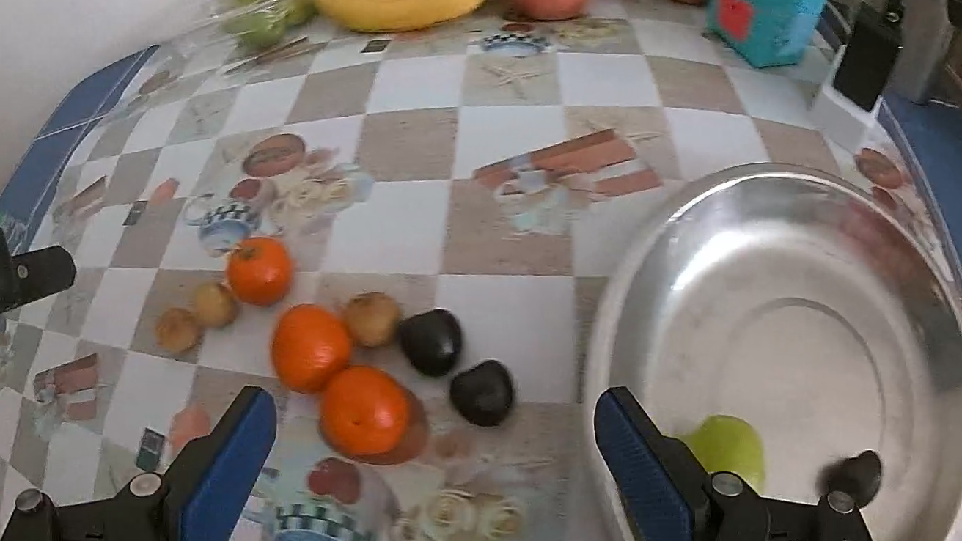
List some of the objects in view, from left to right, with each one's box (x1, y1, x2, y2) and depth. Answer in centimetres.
green fruit: [222, 8, 287, 51]; 36.8 cm
green fruit: [681, 415, 765, 493]; 12.8 cm

